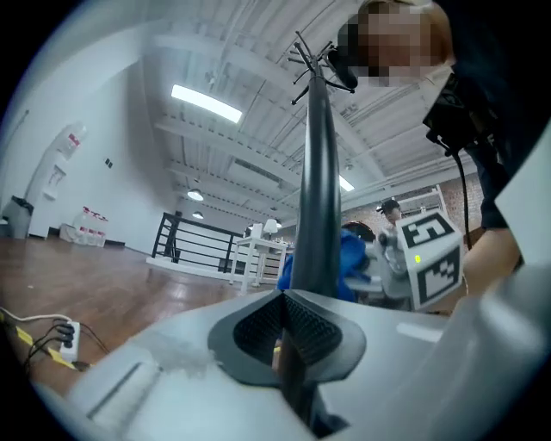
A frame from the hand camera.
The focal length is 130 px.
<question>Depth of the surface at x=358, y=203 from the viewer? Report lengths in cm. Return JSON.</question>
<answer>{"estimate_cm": 344.4}</answer>
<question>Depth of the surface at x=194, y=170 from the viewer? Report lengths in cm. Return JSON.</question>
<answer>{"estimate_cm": 375.5}</answer>
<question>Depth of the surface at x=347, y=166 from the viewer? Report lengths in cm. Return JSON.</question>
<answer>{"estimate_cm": 231.1}</answer>
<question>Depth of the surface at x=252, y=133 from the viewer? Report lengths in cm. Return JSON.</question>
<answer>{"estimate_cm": 246.7}</answer>
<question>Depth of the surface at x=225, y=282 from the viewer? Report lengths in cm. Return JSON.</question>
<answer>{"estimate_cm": 205.3}</answer>
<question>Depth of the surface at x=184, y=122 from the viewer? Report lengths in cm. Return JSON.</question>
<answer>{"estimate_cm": 211.4}</answer>
